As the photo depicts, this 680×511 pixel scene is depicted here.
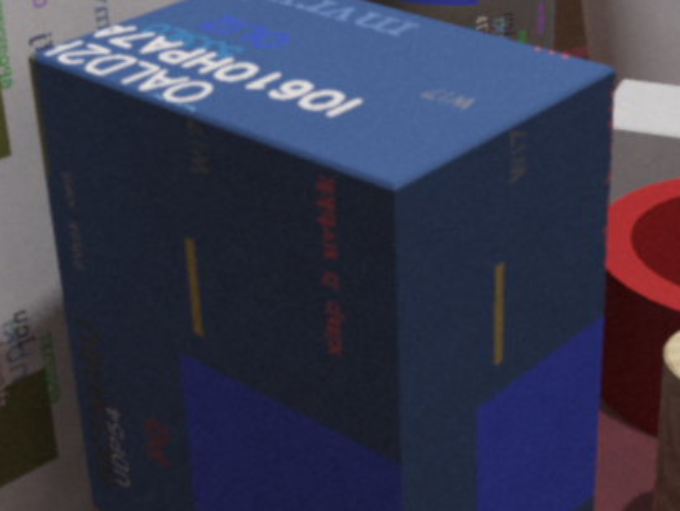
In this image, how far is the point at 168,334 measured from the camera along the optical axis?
0.308 meters

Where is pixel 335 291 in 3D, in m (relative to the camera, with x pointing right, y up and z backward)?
(-0.001, -0.006, -0.264)

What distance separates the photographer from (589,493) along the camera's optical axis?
33.5 cm

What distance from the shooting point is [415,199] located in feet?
0.816

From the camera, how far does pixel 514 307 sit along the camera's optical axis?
28.4 cm

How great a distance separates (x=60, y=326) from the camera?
36.2 cm

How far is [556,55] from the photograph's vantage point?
292mm

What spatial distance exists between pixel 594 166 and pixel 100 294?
110 mm

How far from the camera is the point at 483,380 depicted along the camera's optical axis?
0.284 metres

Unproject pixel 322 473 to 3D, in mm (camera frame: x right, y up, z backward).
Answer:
(-3, -43, -289)

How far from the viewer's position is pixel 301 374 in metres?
0.281
